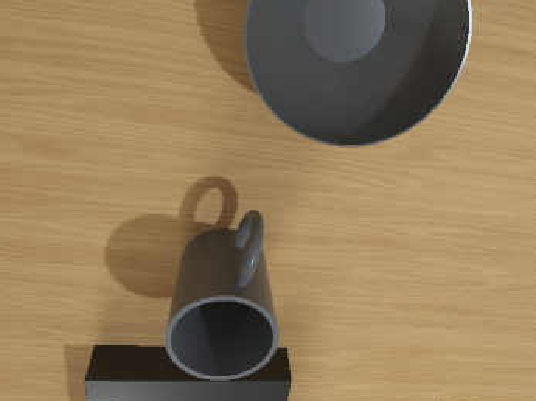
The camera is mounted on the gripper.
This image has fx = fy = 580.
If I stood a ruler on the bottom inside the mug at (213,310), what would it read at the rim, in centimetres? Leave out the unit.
8
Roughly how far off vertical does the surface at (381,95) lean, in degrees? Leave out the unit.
43
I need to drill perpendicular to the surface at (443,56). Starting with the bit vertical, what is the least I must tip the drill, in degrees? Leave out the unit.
62
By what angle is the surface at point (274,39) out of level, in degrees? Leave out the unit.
45
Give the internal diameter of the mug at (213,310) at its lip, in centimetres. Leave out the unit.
7
